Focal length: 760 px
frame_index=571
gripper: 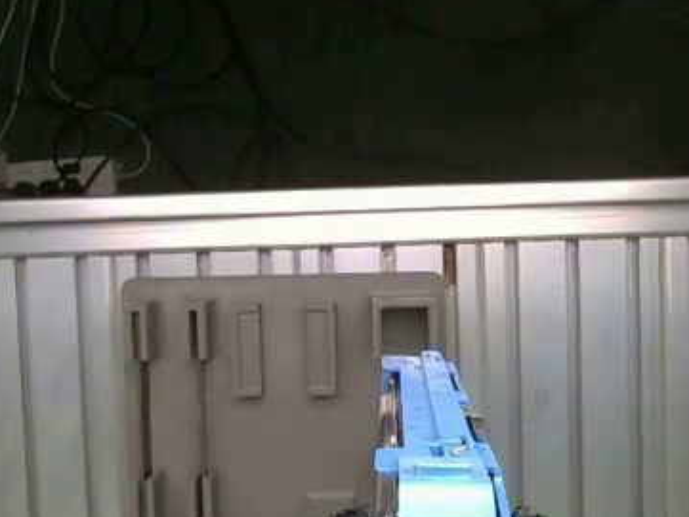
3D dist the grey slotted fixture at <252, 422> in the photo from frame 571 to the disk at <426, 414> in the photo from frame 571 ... 31 cm
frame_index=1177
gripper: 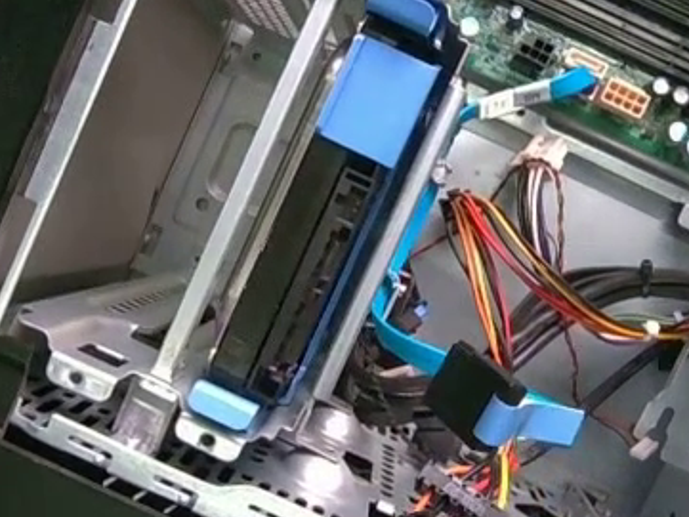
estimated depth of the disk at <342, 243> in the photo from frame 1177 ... 19 cm
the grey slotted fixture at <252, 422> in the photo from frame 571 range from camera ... 49 cm
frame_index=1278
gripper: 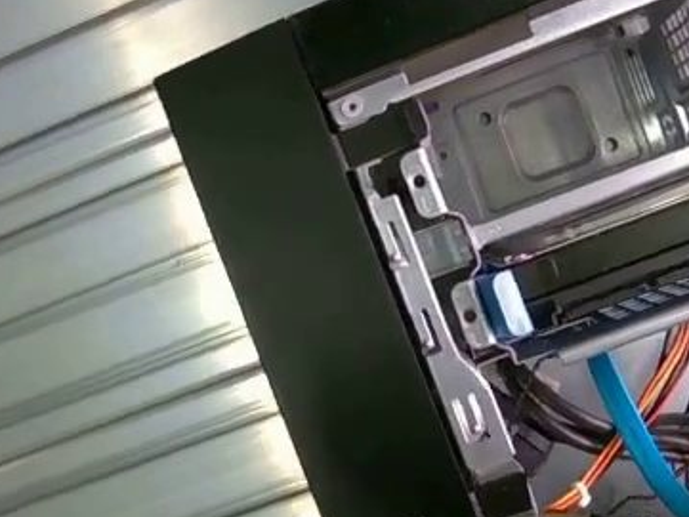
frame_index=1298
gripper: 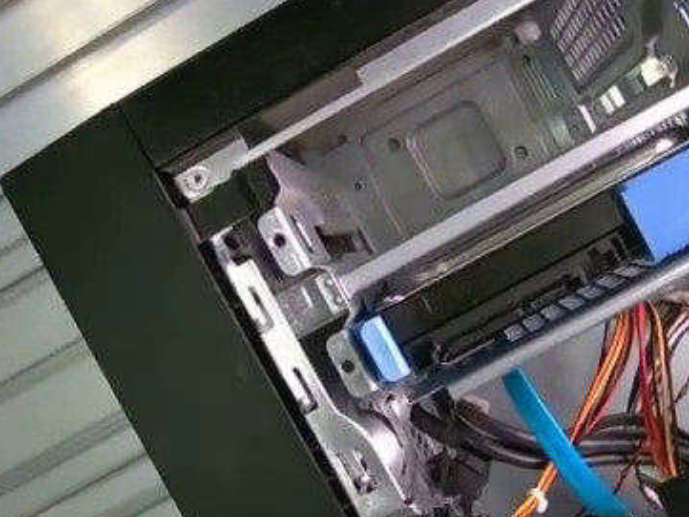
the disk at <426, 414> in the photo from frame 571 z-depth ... 20 cm
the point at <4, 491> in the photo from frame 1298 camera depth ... 38 cm
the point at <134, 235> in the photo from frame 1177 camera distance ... 32 cm
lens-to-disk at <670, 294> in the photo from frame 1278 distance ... 19 cm
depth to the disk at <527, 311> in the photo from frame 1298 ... 19 cm
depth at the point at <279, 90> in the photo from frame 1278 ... 18 cm
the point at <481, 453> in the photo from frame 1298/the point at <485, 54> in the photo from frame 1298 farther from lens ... the point at <485, 54> in the photo from frame 1298
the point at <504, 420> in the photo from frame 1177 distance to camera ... 13 cm
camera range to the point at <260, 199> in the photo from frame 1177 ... 20 cm
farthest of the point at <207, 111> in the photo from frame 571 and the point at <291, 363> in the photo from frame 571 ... the point at <207, 111> in the photo from frame 571
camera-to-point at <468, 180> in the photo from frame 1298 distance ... 34 cm
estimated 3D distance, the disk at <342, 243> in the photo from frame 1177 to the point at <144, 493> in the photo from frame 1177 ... 8 cm
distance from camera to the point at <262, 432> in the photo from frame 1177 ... 19 cm
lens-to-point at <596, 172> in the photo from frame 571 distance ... 129 cm
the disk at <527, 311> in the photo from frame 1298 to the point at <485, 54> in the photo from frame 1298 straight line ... 18 cm
